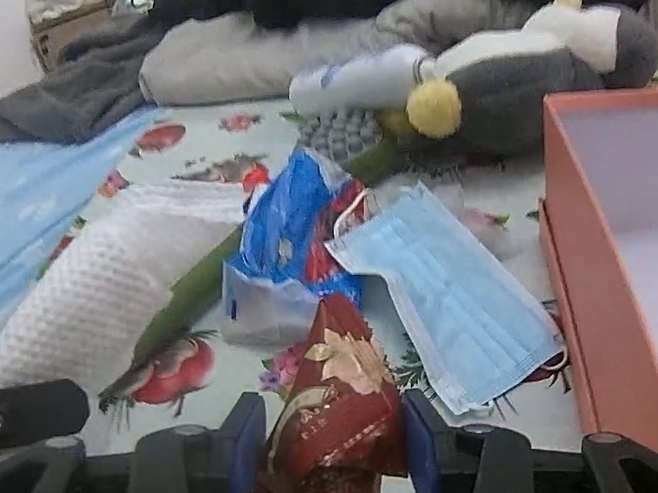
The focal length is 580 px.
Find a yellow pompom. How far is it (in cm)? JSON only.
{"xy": [434, 108], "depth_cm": 47.1}
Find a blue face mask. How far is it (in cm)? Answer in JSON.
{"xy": [481, 335], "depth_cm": 37.4}
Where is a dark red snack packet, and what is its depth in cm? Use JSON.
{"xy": [338, 433], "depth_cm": 13.1}
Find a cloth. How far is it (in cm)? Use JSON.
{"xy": [89, 90], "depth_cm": 90.4}
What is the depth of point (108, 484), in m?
0.092
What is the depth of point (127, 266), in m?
0.195
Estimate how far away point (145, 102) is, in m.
0.842
